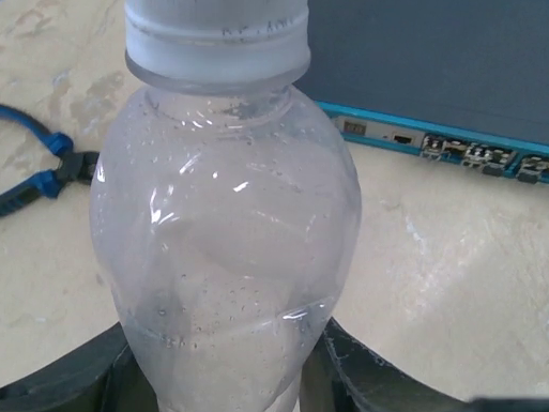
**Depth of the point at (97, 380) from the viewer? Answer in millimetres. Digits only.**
77

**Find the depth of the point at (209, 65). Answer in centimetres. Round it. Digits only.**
7

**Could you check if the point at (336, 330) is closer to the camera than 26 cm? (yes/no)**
yes

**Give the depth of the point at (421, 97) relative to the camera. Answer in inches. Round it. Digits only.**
13

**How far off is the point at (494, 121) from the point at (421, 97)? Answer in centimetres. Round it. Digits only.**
5

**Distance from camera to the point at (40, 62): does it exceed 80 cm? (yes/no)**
no

